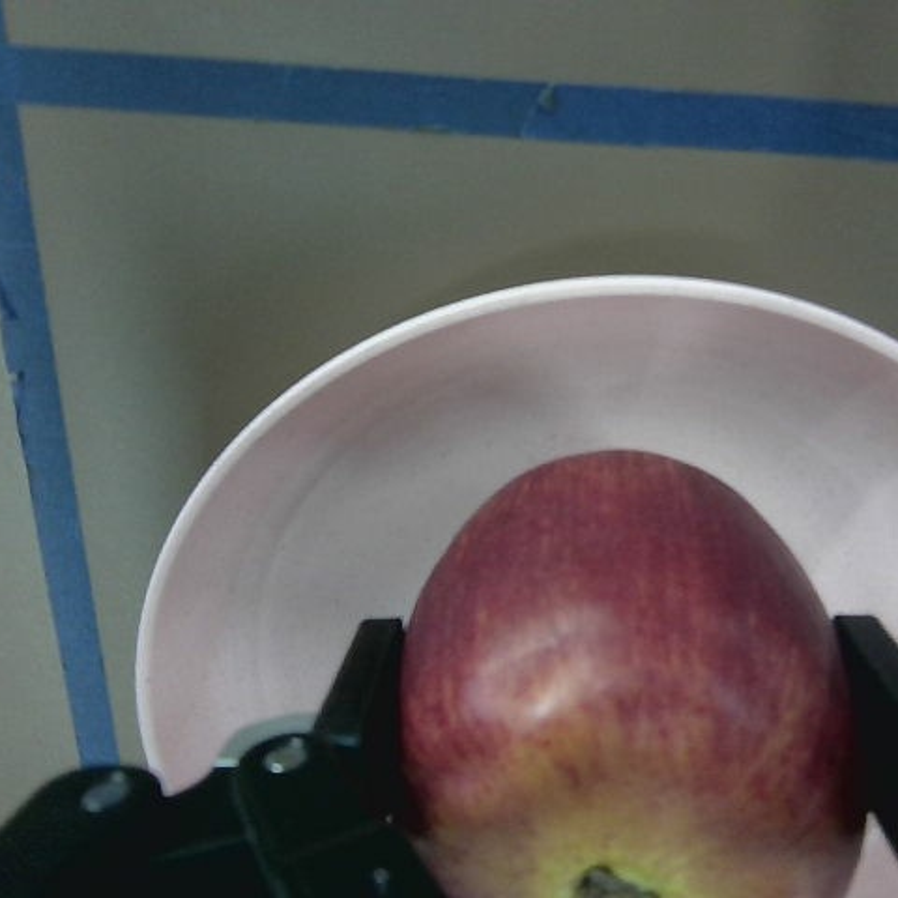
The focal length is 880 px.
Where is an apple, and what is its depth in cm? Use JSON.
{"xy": [627, 728], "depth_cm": 11.4}
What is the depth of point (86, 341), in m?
0.17
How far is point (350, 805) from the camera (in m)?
0.09
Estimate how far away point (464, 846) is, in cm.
11.7
